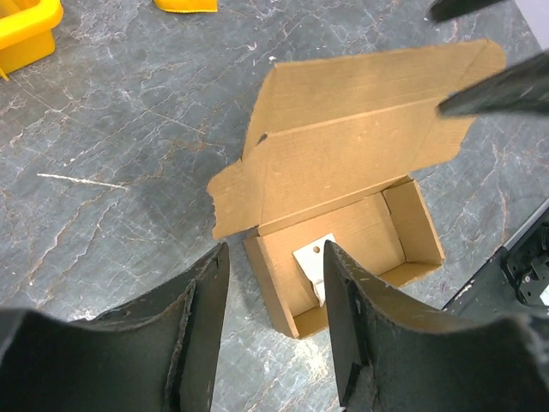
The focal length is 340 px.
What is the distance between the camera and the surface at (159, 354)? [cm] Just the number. 6.5
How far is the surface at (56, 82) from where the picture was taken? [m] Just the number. 0.289
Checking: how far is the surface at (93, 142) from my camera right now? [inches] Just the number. 11.5
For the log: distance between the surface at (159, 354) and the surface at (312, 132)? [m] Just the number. 0.191
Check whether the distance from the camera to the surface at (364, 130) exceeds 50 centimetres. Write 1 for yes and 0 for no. 0
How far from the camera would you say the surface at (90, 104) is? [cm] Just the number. 29.6
